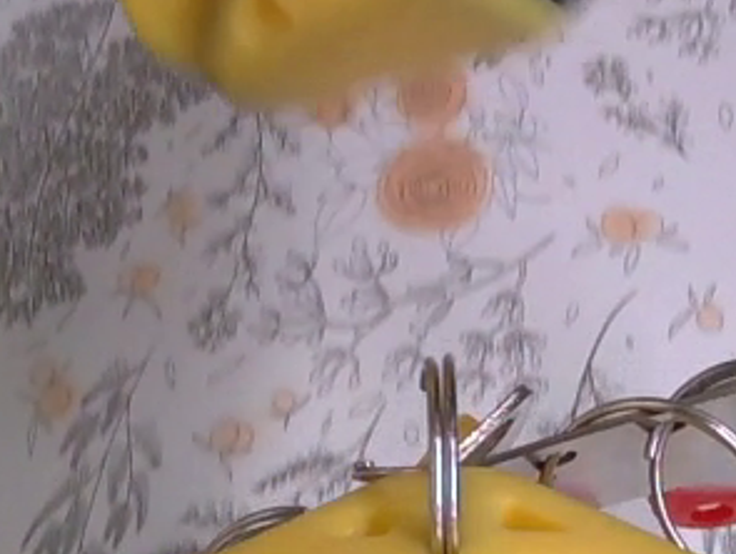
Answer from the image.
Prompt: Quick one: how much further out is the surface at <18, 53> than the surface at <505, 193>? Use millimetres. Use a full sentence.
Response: The depth of the surface at <18, 53> minus the depth of the surface at <505, 193> comes out to 79 mm.

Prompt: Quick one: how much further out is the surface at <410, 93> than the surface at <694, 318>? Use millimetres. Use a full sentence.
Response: The depth of the surface at <410, 93> minus the depth of the surface at <694, 318> comes out to 65 mm.

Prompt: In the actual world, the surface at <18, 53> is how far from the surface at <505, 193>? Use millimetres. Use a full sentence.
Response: The direct distance between the surface at <18, 53> and the surface at <505, 193> works out to 220 mm.

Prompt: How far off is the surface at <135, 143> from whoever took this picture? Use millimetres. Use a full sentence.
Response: The surface at <135, 143> lies at roughly 373 mm from the camera.

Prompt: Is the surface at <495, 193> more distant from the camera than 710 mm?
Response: no

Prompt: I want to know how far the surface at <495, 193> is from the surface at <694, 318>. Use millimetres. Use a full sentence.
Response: The actual distance between the surface at <495, 193> and the surface at <694, 318> is close to 79 mm.

